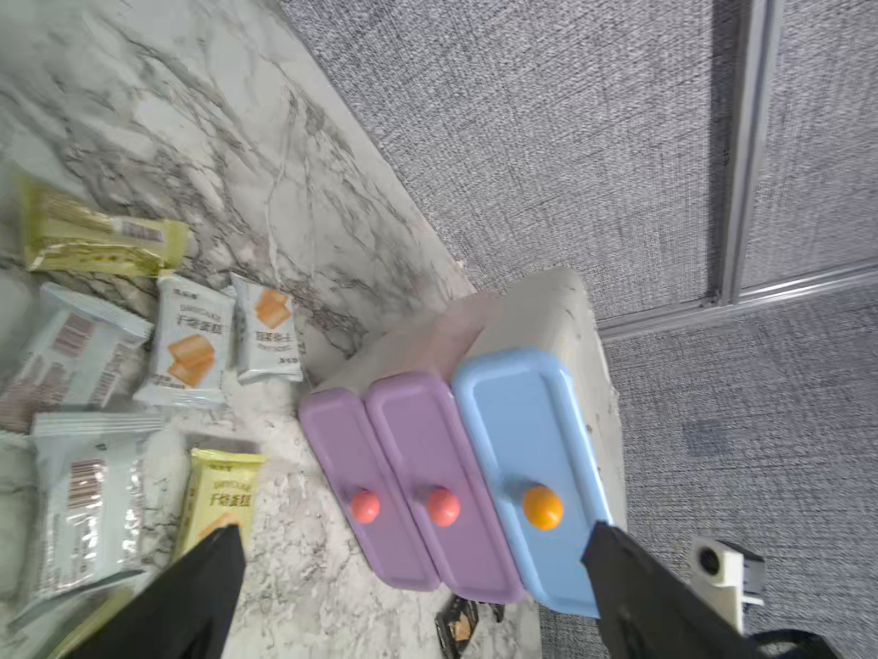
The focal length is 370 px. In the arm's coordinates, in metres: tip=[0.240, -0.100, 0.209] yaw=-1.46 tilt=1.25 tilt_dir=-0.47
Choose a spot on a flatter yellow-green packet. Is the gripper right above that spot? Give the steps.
Flatter yellow-green packet: at (82, 239)
Spot straight below the gripper: (101, 536)
Gap right in the picture ≈ -0.052 m
Gap up in the picture ≈ 0.134 m
Picture right, in the arm's axes = (cos(yaw), sin(yaw)) = (cos(-1.46), sin(-1.46)) = (0.111, -0.994)
Picture up, in the arm's axes = (-sin(yaw), cos(yaw)) = (0.994, 0.111)
Move = gap right · picture right + gap up · picture up = -0.052 · (0.111, -0.994) + 0.134 · (0.994, 0.111) = (0.127, 0.067) m
Goal = tip + move = (0.240, -0.100) + (0.127, 0.067) = (0.367, -0.033) m
Distance to move = √(0.127² + 0.067²) = 0.144 m
Lined up (within 0.02 m)? 0.144 ≥ 0.02, so no
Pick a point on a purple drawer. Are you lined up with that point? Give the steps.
Purple drawer: at (411, 403)
Spot straight below the gripper: (101, 536)
Gap right in the picture ≈ 0.122 m
Gap up in the picture ≈ 0.075 m
Picture right, in the arm's axes = (cos(yaw), sin(yaw)) = (cos(-1.46), sin(-1.46)) = (0.111, -0.994)
Picture up, in the arm's axes = (-sin(yaw), cos(yaw)) = (0.994, 0.111)
Move = gap right · picture right + gap up · picture up = 0.122 · (0.111, -0.994) + 0.075 · (0.994, 0.111) = (0.088, -0.113) m
Goal = tip + move = (0.240, -0.100) + (0.088, -0.113) = (0.328, -0.213) m
Distance to move = √(0.088² + (-0.113)²) = 0.143 m
Lined up (within 0.02 m)? 0.143 ≥ 0.02, so no
